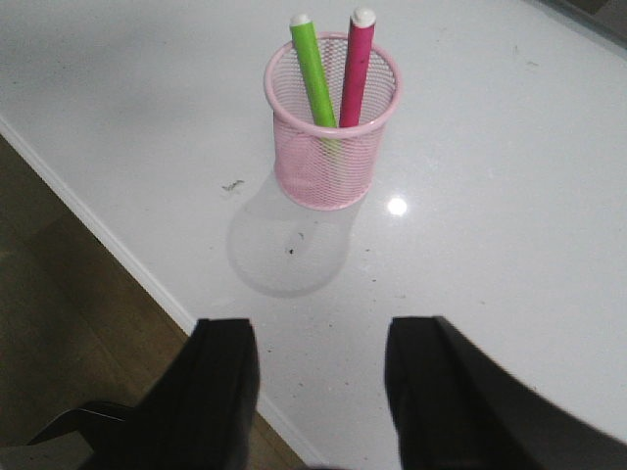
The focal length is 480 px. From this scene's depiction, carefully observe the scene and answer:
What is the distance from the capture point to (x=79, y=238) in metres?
1.219

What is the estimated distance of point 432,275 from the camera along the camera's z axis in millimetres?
353

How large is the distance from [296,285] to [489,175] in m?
0.185

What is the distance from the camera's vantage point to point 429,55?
1.519 feet

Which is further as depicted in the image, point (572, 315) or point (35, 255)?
point (35, 255)

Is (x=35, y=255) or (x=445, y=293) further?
(x=35, y=255)

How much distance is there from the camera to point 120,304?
3.739 feet

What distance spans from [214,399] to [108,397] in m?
1.094

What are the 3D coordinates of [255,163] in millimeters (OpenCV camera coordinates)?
(-45, -50, 397)

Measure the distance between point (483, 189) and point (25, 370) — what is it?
1.073 meters

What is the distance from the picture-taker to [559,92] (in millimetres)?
444

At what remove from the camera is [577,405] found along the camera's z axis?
0.313 meters

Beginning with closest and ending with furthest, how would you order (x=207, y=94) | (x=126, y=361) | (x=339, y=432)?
(x=339, y=432)
(x=207, y=94)
(x=126, y=361)

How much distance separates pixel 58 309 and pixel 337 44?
105.1 cm

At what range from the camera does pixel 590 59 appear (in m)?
0.466

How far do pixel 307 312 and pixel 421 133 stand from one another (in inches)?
7.44

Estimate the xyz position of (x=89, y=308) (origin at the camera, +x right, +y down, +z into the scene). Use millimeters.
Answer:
(-514, 199, 1133)

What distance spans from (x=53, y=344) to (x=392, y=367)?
1177 millimetres

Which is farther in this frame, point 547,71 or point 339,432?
point 547,71

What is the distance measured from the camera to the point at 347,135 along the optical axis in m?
0.291

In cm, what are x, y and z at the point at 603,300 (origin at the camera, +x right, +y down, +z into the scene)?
(21.0, 5.5, 34.8)

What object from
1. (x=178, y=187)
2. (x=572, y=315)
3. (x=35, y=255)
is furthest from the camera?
(x=35, y=255)

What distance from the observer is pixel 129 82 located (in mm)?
435
